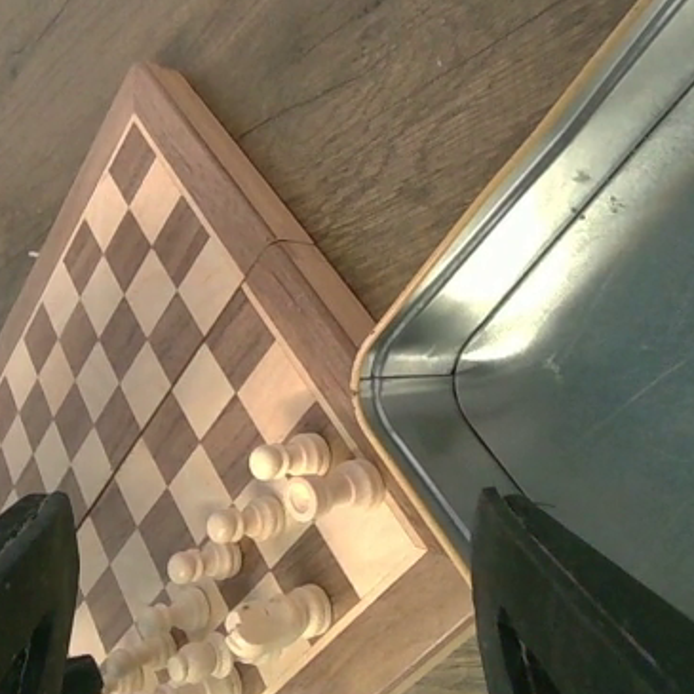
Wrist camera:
Fingertips to the board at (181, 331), what's the distance? A rough figure will do.
9 inches.
